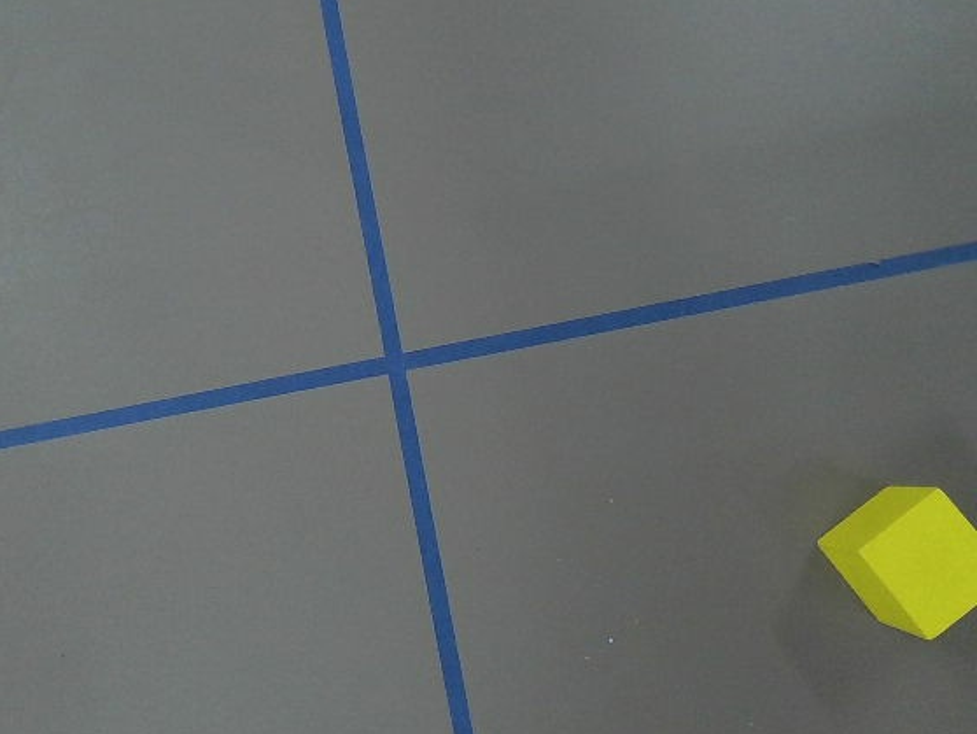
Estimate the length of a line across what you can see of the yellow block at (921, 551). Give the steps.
Real size ~ 6.5 cm
Edges: (862, 600), (964, 518)
Size in the image = sqrt((964 - 862)**2 + (600 - 518)**2) = 131 px
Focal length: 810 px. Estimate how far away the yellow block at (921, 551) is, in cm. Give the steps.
Distance from the camera = focal length * real size / size in the image = 810 * 6.5 / 131 = 40.2 cm
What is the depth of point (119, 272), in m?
0.47
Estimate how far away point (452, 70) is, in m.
0.47
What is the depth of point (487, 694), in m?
0.43
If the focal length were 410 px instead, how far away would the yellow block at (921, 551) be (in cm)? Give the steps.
Distance from the camera = focal length * real size / size in the image = 410 * 6.5 / 131 = 20.3 cm
